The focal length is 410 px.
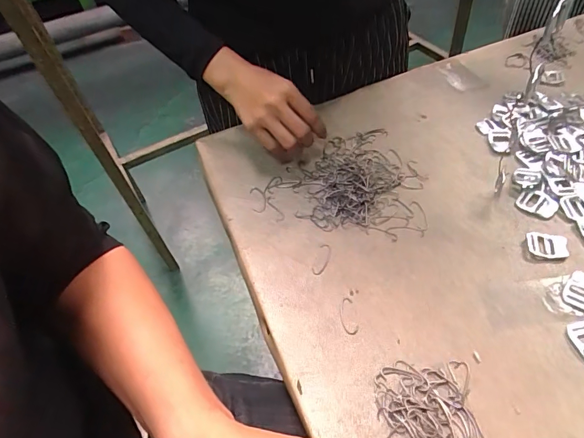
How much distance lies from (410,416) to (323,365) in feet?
0.261

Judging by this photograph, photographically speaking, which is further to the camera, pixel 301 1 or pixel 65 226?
pixel 301 1

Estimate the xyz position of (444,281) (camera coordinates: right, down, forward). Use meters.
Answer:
(0.146, 0.060, 0.383)

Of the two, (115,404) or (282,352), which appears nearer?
(115,404)

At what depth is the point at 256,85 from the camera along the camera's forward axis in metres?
0.461

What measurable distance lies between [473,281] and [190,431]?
0.944 ft

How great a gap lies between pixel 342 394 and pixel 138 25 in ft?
1.564

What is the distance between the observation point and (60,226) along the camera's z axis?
0.922 ft

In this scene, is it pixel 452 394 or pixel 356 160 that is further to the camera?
pixel 356 160

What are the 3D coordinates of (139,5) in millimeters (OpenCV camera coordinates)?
(-178, -251, 492)

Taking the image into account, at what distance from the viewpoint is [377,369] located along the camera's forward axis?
34.1 centimetres

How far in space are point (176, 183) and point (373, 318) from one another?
1.518m

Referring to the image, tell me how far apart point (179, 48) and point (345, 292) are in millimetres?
344

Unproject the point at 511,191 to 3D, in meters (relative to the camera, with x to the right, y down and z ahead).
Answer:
(0.249, -0.031, 0.450)

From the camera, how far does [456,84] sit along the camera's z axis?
61.0 cm

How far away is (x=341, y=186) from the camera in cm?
46.9

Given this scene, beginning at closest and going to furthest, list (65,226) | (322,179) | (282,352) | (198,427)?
1. (198,427)
2. (65,226)
3. (282,352)
4. (322,179)

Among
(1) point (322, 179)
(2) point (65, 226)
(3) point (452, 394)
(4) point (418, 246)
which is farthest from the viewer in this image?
(1) point (322, 179)

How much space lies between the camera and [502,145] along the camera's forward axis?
19.65 inches

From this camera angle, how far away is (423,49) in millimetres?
1793

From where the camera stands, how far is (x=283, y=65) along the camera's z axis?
0.530 m

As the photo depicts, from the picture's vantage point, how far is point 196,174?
5.838 feet

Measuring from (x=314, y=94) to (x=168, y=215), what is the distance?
1216mm
